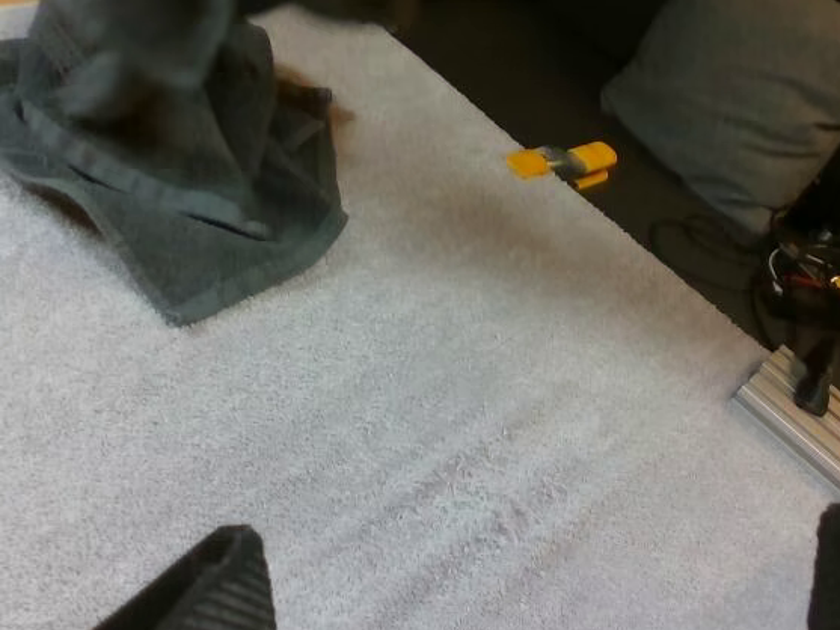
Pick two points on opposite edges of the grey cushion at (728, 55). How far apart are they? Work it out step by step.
True size ≈ 32.2 cm
Endpoints: (666, 6), (838, 144)
Size in the image = √((838 − 666)² + (144 − 6)²) = 221 px
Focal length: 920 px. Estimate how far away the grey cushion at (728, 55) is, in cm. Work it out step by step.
Depth = focal length × true size ÷ size in the image = 920 × 32.2 ÷ 221 = 134.0 cm
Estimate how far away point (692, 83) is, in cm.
135.7
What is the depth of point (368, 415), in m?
0.52
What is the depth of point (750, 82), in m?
1.31
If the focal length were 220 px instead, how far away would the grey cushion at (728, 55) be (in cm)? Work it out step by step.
Depth = focal length × true size ÷ size in the image = 220 × 32.2 ÷ 221 = 32.1 cm
